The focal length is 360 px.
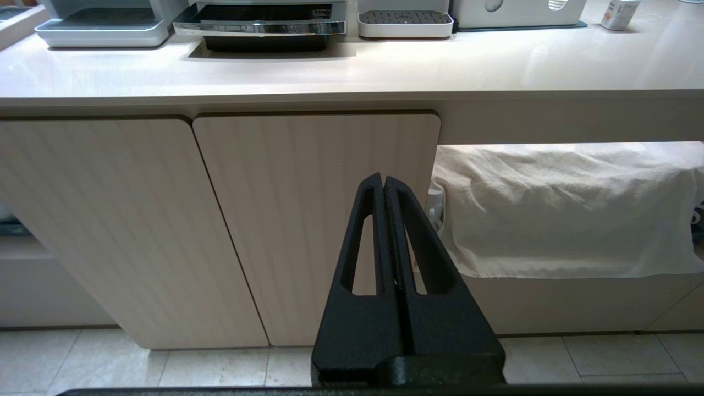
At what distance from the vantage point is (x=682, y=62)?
630 millimetres

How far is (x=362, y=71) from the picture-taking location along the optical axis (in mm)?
603

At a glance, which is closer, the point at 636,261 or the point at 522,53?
the point at 522,53

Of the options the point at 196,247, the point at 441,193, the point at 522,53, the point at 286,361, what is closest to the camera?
the point at 522,53

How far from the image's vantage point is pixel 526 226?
90.3cm

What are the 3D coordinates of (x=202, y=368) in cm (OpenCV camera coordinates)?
(-47.1, 52.2, 112.0)

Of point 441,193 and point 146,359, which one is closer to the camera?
point 441,193

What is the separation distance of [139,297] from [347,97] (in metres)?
0.777

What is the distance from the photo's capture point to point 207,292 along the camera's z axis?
0.908m

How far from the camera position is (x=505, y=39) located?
2.336ft

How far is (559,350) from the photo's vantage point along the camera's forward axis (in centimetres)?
115.4

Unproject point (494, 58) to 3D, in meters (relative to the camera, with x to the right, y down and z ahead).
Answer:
(0.257, -0.262, 0.646)

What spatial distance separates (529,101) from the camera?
0.564m

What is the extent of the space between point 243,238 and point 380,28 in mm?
511

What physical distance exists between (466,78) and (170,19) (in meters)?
0.577

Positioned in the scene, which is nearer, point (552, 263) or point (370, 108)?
point (370, 108)

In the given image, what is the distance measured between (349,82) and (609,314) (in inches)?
42.33

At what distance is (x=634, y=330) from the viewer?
1.176 metres

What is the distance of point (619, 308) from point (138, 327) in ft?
4.636

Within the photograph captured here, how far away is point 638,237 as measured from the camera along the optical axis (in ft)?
2.948

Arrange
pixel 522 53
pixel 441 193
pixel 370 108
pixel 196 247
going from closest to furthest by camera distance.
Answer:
pixel 370 108 < pixel 522 53 < pixel 196 247 < pixel 441 193

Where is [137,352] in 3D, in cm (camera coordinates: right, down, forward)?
(-69.6, 48.8, 115.7)

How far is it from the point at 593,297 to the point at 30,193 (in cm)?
135.7
